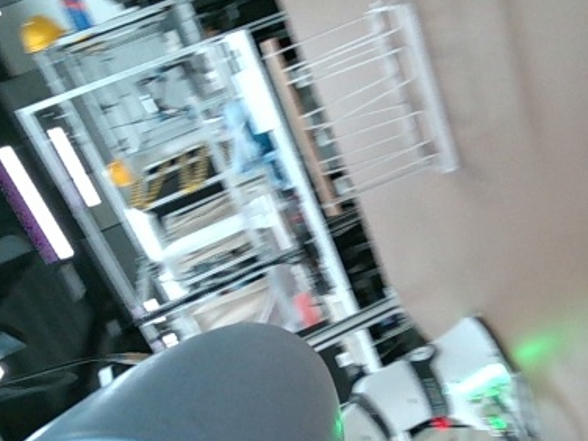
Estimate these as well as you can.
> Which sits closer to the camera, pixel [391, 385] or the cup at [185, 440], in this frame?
That would be the cup at [185, 440].
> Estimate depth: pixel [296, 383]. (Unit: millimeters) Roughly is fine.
Roughly 148 mm.
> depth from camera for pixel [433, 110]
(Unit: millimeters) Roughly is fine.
Looks like 799 mm.
